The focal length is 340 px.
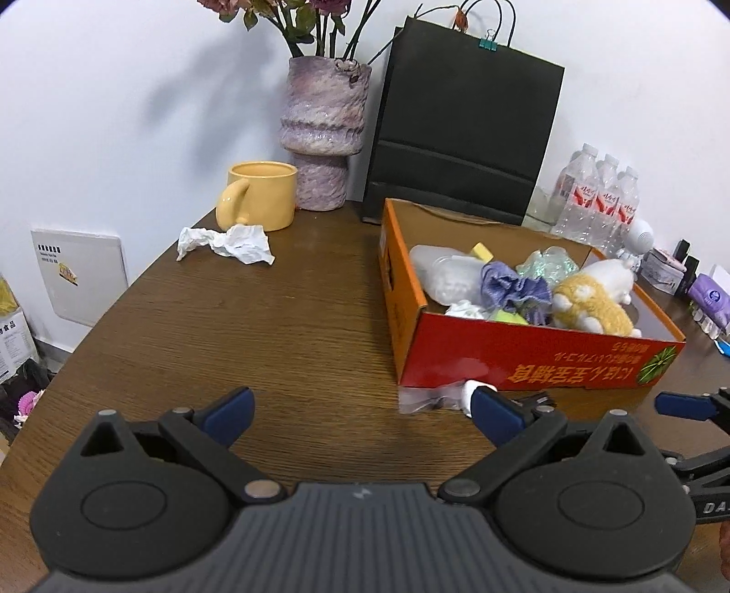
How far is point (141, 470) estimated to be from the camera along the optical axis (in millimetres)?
56

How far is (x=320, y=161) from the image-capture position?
471mm

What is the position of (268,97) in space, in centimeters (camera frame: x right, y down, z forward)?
(-16.9, -36.9, 50.9)

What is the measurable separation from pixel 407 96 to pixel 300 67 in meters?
0.155

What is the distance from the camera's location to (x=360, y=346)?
0.278 m

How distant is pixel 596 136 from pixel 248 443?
747mm

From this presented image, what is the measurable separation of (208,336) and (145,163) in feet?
1.845

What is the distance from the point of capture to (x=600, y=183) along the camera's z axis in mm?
516

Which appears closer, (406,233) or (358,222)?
(406,233)

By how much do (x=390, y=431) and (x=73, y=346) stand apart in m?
1.249

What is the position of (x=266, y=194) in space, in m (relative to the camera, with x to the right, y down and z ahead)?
(-0.121, -0.139, 0.399)

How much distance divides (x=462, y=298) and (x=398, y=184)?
256 mm

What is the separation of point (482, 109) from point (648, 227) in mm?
473

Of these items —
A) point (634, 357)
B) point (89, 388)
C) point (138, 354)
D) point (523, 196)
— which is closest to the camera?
point (89, 388)

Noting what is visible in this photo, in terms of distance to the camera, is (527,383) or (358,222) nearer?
(527,383)

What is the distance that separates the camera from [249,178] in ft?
1.245

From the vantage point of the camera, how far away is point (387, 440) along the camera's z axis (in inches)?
8.17

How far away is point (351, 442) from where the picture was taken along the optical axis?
0.666ft

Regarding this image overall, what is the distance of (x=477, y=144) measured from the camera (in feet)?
1.453

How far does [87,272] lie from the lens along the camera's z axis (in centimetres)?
70.7

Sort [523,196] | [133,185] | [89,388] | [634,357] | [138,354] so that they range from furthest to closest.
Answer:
[133,185] → [523,196] → [634,357] → [138,354] → [89,388]

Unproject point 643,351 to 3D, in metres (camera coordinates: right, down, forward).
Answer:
(0.264, 0.043, 0.240)

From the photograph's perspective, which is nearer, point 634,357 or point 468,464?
point 468,464
